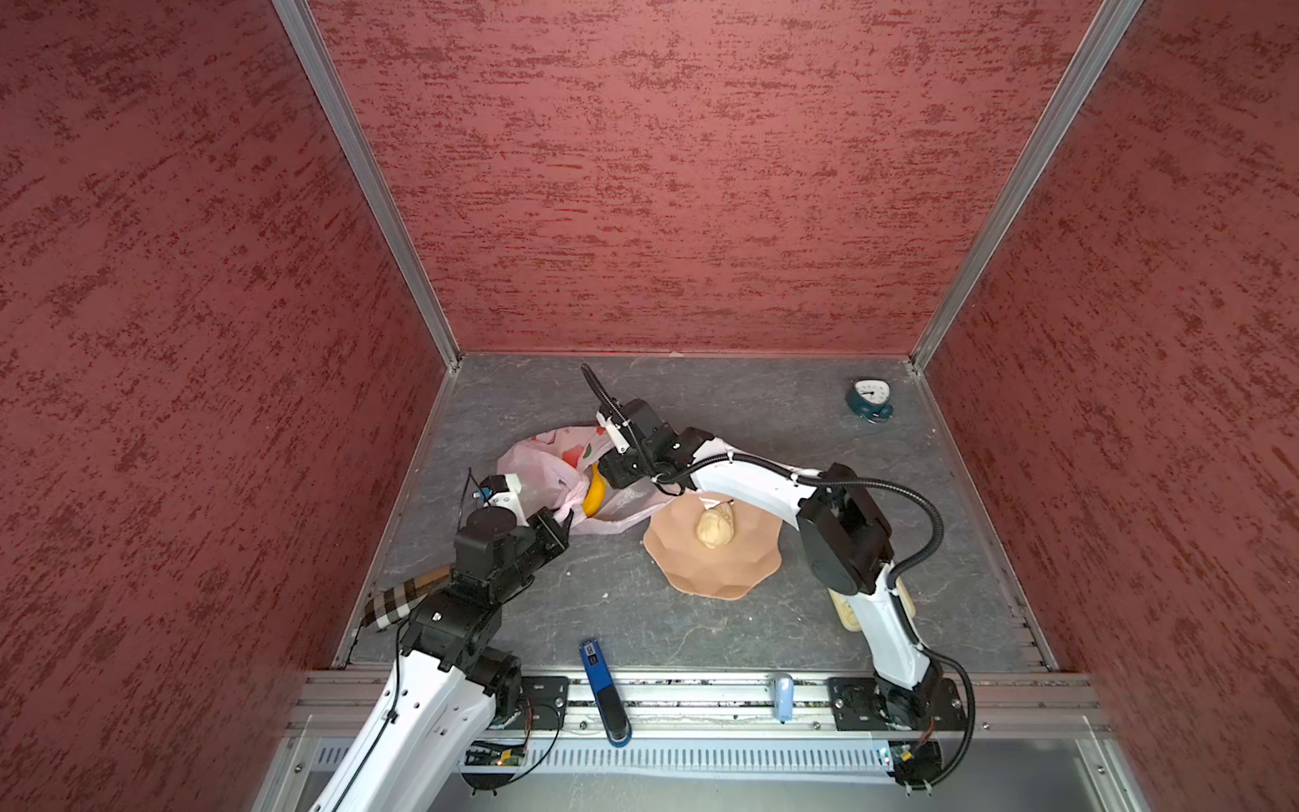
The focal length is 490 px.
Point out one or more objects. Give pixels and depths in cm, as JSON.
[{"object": "blue black utility knife", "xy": [616, 726], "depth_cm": 69.1}, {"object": "teal twin-bell alarm clock", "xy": [862, 394], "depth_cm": 110.5}, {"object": "aluminium front rail base", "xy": [680, 729], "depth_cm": 74.9}]
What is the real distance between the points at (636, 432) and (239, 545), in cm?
54.5
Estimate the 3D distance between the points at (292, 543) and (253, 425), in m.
0.196
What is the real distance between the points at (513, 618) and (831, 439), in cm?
73.3
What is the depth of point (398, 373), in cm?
103.3
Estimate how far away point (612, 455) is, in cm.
82.9
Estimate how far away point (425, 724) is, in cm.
49.7
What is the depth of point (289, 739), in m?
0.728
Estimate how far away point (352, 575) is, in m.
0.891
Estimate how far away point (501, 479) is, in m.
0.705
